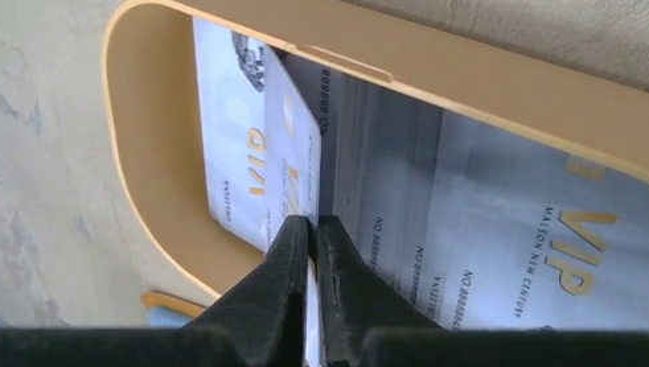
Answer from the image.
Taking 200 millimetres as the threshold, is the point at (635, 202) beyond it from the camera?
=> nope
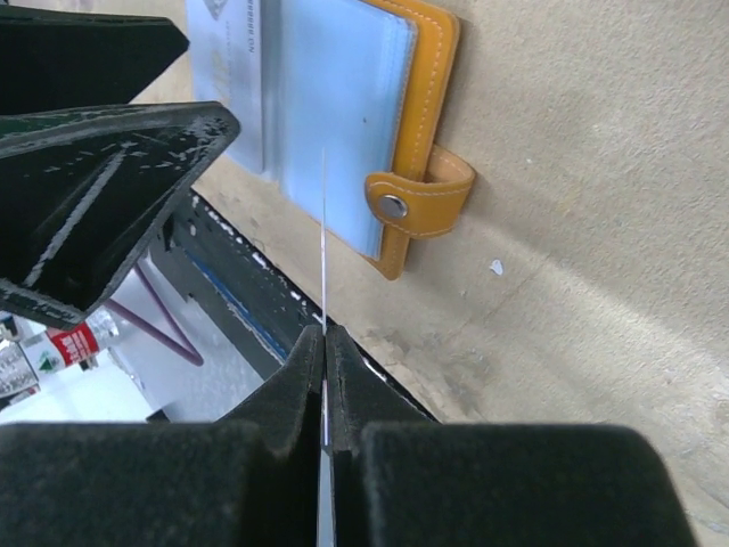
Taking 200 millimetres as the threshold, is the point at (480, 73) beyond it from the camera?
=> nope
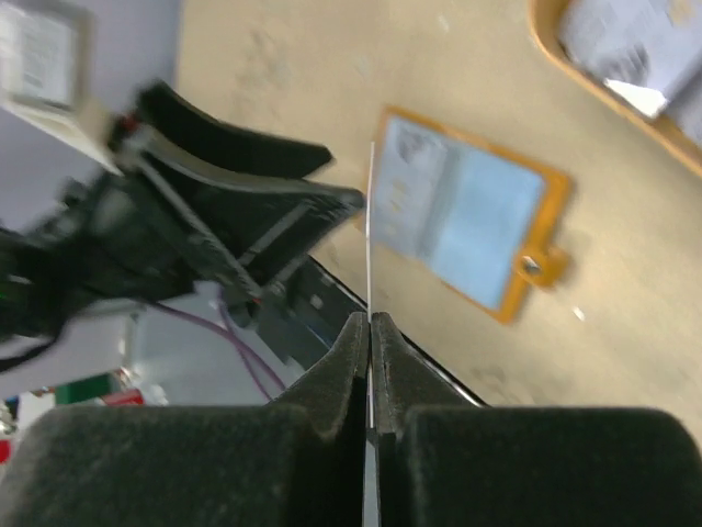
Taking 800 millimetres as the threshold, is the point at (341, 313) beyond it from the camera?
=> nope
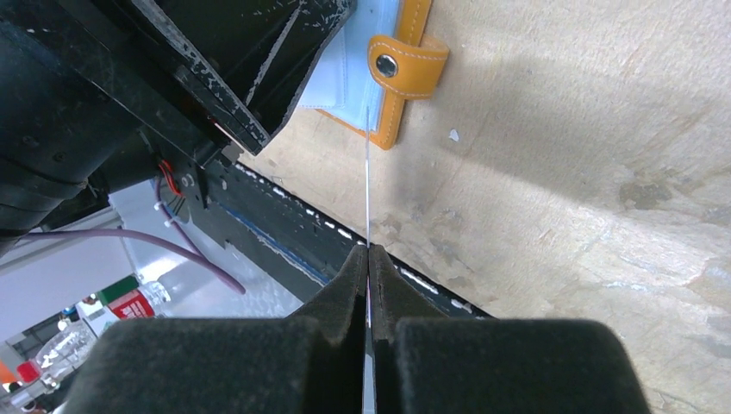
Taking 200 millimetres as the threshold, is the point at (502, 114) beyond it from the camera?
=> nope
